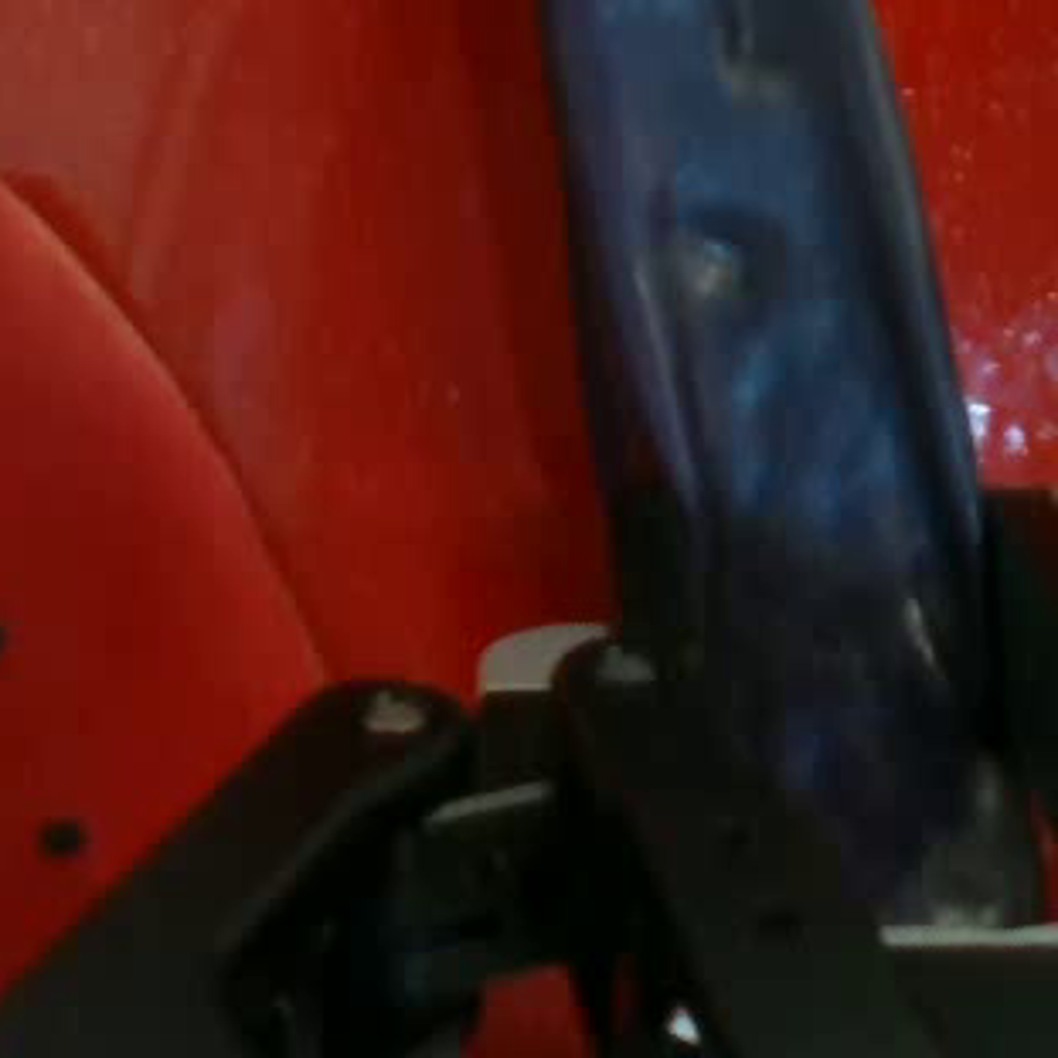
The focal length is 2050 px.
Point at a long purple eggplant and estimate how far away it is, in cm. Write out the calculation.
Position in the image: (767, 338)
Edges: (569, 199), (908, 140)
Apparent size = √((908 - 569)² + (199 - 140)²) = 344 px
True size ≈ 3.0 cm
Distance = focal length × true size / apparent size = 2050 × 3.0 / 344 = 17.9 cm
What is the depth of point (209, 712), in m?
0.206
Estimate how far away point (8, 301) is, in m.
0.213
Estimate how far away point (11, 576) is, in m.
0.193
